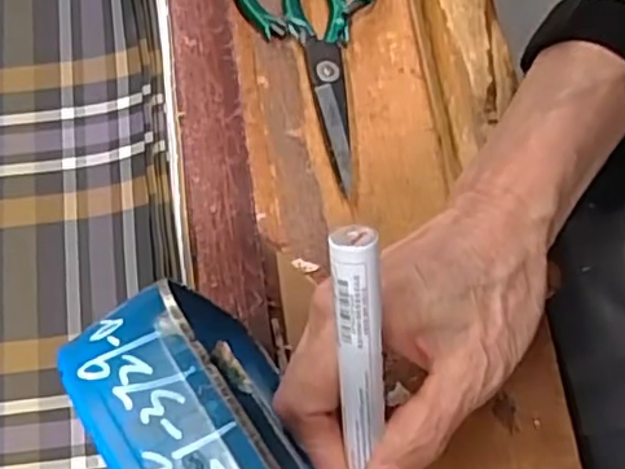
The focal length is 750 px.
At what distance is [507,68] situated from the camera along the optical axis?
1.196 ft

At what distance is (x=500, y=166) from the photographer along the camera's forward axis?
0.302m

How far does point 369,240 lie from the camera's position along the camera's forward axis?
0.223 metres

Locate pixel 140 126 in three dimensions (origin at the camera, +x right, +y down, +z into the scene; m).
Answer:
(-0.080, -0.049, 0.346)

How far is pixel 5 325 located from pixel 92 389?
0.152 metres

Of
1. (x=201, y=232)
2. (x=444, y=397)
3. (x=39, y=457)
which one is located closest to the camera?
(x=444, y=397)

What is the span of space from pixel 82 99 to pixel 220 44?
73mm

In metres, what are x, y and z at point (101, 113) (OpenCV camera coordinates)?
(-0.101, -0.057, 0.354)

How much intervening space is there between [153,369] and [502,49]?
25.5cm

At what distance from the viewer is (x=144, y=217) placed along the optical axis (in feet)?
1.090

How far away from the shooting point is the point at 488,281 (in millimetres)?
273

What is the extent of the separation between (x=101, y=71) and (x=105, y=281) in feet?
0.342

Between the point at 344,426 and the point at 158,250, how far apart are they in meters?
0.120

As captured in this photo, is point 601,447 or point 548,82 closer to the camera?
point 548,82

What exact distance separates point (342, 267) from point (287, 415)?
6.3 centimetres

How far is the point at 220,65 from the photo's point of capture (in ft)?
1.227

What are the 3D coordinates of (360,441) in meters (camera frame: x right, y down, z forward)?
(0.016, 0.070, 0.255)

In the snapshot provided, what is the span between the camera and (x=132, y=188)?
33.6cm

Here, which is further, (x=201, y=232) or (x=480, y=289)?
(x=201, y=232)

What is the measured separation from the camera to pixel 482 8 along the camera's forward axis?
37.6cm

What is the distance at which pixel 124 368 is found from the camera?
187 mm

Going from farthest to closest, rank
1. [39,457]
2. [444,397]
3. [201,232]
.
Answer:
[201,232], [39,457], [444,397]

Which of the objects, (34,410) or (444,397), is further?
(34,410)
